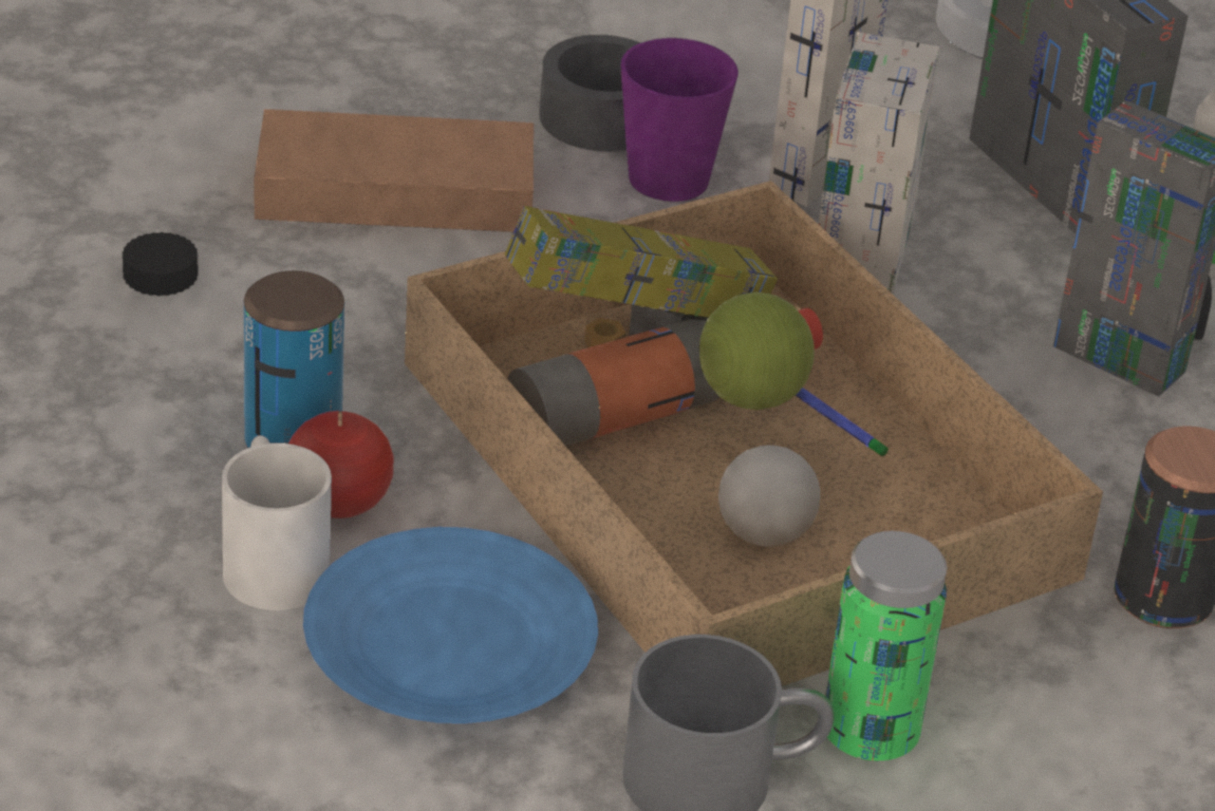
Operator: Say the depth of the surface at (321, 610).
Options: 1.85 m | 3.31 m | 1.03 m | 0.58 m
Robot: 1.85 m
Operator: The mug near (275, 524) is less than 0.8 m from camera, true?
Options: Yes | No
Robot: No
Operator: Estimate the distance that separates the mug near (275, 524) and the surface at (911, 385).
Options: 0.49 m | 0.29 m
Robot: 0.49 m
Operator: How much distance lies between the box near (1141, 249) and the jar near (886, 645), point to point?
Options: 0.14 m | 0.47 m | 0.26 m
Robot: 0.47 m
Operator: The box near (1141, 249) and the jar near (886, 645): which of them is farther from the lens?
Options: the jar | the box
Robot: the box
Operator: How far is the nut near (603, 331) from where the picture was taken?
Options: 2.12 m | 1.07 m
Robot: 2.12 m
